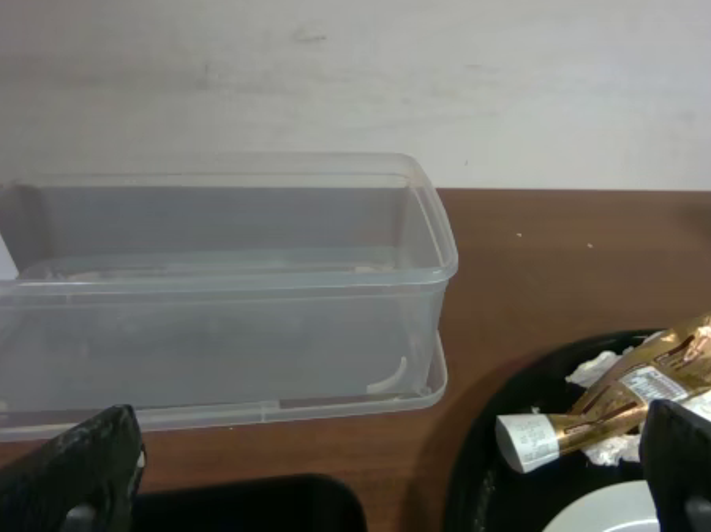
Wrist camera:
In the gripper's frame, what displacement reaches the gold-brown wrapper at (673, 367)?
Right: 16.6 centimeters; down: 12.4 centimeters; forward: 17.1 centimeters.
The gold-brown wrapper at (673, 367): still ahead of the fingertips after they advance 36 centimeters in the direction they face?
No.
